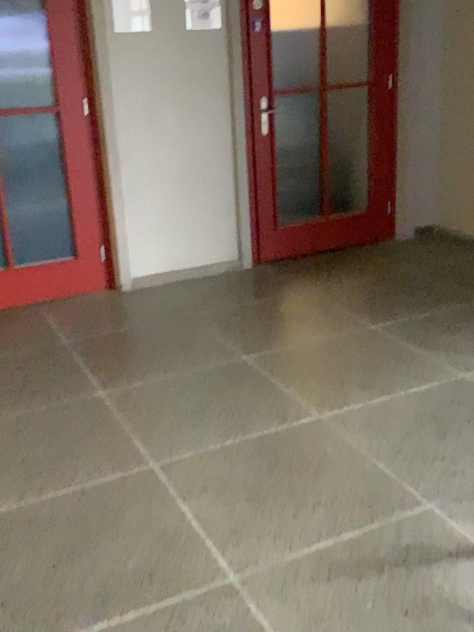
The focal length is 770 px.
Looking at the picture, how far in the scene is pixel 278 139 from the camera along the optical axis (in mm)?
4926

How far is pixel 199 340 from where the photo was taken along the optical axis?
3.83 metres

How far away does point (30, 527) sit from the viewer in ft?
8.01

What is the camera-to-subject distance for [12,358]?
3.75m

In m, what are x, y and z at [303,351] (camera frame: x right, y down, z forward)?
(0.32, 0.17, 3.63)

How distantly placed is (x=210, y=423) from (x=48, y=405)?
0.73 meters

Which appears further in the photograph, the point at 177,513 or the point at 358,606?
the point at 177,513

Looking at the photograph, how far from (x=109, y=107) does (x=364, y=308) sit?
184cm

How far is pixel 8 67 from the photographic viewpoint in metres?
4.06

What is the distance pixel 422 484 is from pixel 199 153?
273 centimetres

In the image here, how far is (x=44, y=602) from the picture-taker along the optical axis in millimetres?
2117

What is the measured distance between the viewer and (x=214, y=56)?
4489 millimetres

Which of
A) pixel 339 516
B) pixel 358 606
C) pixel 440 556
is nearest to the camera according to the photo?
pixel 358 606

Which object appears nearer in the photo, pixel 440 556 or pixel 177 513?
pixel 440 556

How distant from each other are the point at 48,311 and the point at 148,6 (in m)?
1.82

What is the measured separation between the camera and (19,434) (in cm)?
303

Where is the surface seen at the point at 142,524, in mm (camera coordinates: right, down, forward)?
(-296, 647, 2441)

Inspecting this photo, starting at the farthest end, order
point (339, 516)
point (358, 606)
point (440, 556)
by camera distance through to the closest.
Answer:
point (339, 516), point (440, 556), point (358, 606)

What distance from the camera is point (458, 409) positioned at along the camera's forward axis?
9.96ft

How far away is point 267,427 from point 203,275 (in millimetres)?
1960

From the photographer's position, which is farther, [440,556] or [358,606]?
[440,556]

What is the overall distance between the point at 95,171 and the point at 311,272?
146 centimetres

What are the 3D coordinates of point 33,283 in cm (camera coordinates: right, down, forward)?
(-118, -19, 448)
